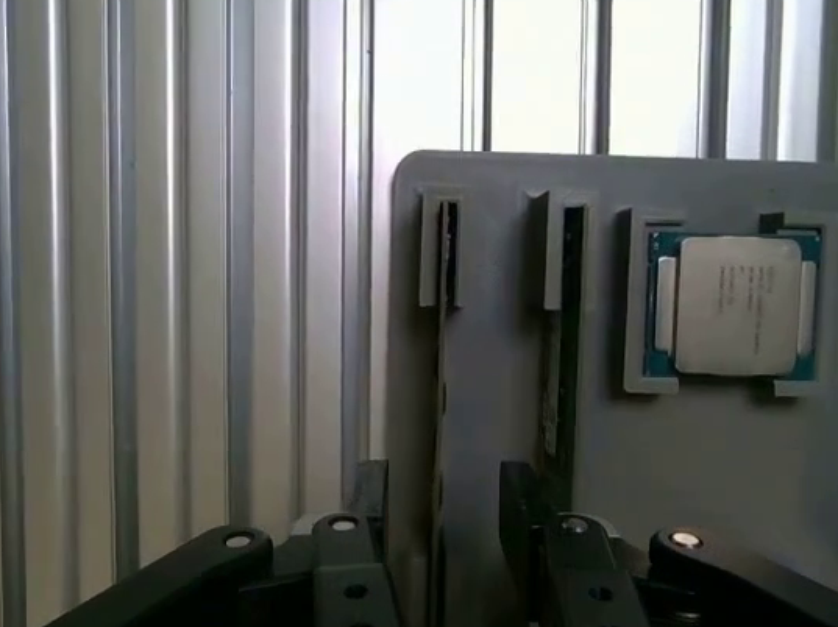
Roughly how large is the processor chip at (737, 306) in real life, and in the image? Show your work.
True size: about 4.3 cm
Opposite edges: (735, 375), (740, 237)
Size in the image = sqrt((740 - 735)^2 + (375 - 237)^2) = 138 px
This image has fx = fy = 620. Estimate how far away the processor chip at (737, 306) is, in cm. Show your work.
Depth = focal length * true size / size in the image = 620 * 4.3 / 138 = 19.3 cm
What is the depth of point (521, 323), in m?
0.20
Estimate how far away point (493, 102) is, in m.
0.21
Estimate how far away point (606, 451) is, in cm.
20.3
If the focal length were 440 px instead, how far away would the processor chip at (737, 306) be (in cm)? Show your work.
Depth = focal length * true size / size in the image = 440 * 4.3 / 138 = 13.7 cm
